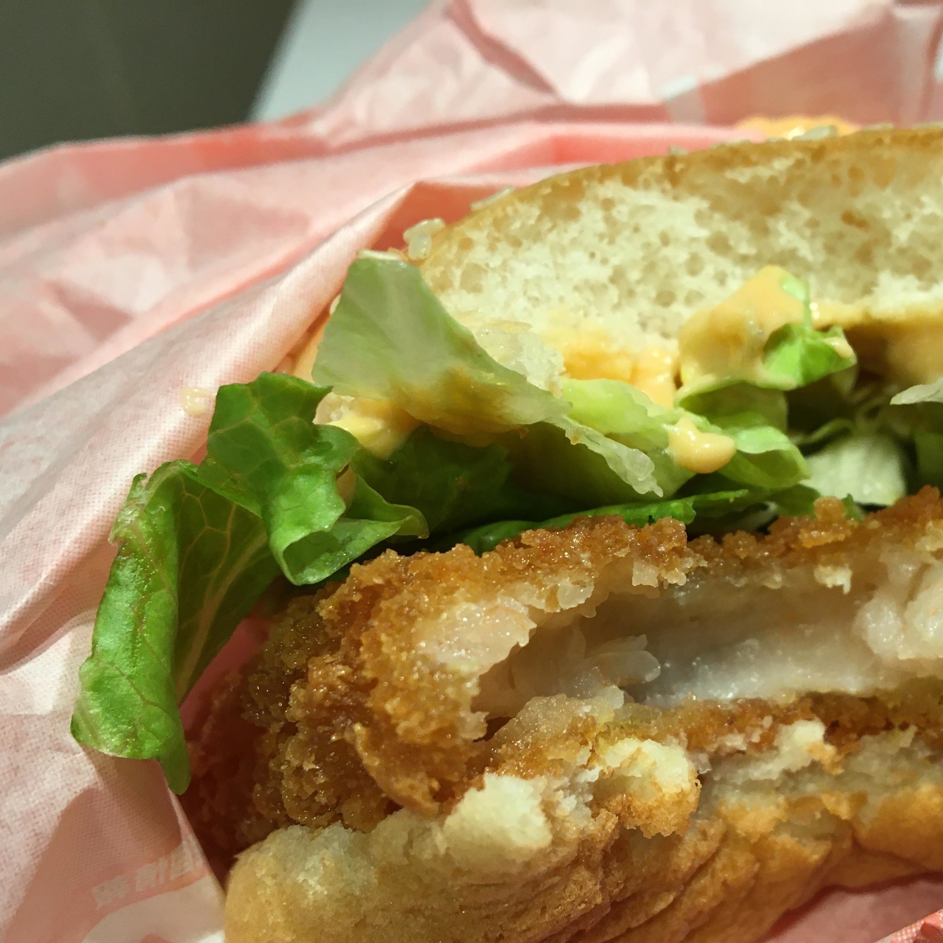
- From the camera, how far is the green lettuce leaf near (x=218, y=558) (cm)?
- 14.1 cm or so.
